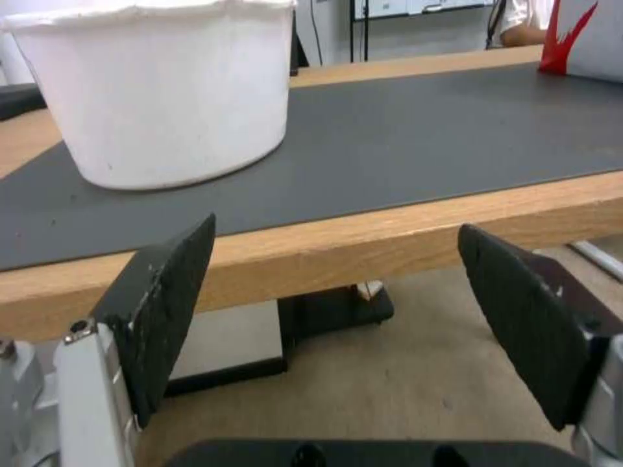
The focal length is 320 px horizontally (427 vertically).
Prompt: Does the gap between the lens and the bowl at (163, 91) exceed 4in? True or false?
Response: True

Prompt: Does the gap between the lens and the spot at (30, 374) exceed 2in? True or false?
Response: True

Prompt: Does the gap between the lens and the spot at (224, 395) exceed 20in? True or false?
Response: True

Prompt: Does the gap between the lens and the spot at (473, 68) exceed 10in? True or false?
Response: True

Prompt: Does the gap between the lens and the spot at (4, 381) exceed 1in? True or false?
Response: True

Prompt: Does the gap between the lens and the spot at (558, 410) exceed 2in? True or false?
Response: True

